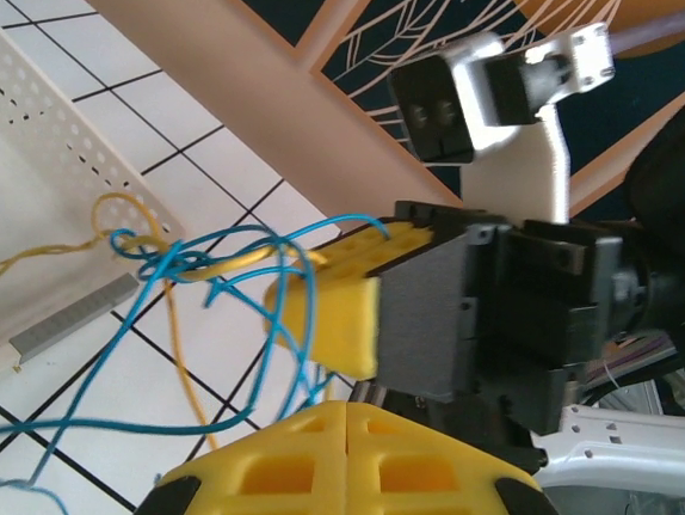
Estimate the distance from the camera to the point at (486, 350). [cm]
17.2
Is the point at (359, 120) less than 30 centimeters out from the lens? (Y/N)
N
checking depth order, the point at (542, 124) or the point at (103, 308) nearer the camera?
point at (542, 124)
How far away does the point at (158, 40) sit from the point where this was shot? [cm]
61.3
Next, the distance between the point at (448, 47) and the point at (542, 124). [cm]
4.2
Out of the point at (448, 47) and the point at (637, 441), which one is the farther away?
point at (637, 441)
